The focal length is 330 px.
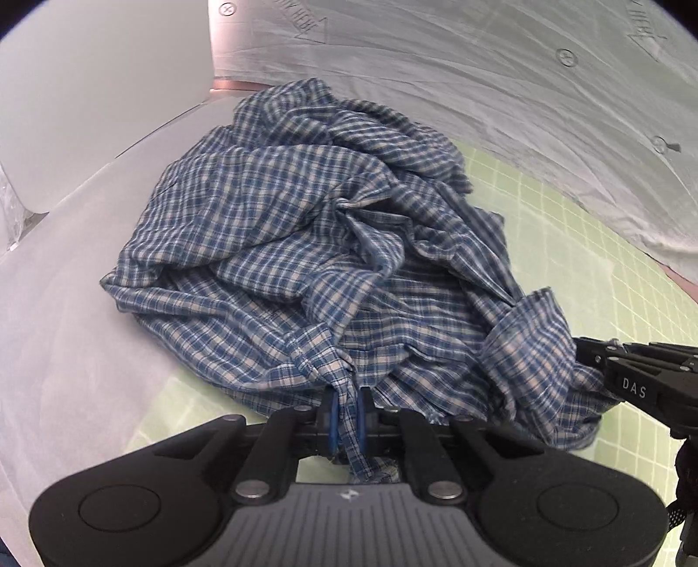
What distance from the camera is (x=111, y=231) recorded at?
0.262m

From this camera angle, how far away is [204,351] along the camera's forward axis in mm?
193

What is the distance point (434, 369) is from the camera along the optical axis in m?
0.200

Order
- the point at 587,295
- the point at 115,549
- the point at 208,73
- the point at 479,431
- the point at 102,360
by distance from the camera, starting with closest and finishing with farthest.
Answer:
the point at 115,549, the point at 479,431, the point at 102,360, the point at 587,295, the point at 208,73

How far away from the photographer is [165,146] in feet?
1.135

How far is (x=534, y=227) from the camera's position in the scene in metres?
0.338

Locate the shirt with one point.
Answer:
(306, 244)

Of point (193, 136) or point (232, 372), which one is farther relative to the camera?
point (193, 136)

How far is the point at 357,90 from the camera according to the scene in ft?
1.395

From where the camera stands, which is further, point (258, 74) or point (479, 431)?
point (258, 74)

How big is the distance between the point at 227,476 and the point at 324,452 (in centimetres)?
3.4

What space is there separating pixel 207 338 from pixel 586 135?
0.547m

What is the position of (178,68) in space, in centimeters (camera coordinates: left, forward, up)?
(25.8, 33.6, 37.9)

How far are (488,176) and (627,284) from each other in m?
0.248

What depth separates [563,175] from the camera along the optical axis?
385 millimetres

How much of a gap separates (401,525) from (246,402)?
0.152m

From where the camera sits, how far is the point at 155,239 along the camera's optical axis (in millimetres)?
209

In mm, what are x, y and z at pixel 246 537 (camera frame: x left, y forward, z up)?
(18, 45, -38)
